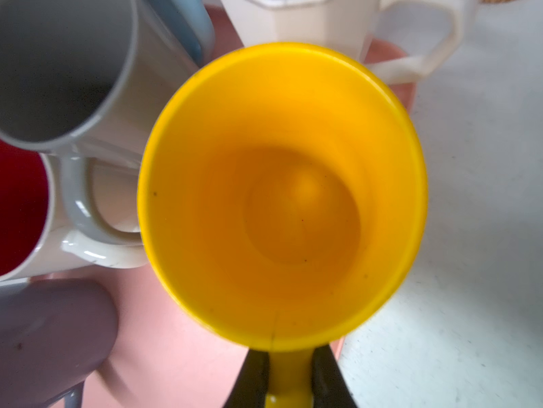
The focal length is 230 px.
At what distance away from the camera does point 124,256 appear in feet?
0.499

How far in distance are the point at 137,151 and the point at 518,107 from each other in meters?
0.254

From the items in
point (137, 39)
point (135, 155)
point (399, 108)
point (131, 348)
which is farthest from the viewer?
point (131, 348)

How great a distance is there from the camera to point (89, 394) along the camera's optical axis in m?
0.212

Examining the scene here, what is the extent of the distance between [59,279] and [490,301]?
329mm

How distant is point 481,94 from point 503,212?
85 mm

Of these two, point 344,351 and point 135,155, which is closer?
point 135,155

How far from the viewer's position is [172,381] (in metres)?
0.196

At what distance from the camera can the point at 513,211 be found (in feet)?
0.493

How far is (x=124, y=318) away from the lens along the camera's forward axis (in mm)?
211

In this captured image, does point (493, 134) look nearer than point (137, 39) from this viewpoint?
No

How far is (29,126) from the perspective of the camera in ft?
0.363

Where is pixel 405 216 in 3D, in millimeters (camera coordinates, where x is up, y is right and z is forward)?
(-3, 39, 63)

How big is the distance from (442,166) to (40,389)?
305mm

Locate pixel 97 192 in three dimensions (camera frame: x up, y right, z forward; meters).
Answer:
(0.005, -0.085, 0.121)

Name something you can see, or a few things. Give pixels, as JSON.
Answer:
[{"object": "yellow cup", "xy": [282, 190]}]

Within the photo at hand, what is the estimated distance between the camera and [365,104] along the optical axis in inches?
2.74

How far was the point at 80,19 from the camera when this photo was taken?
12.6cm
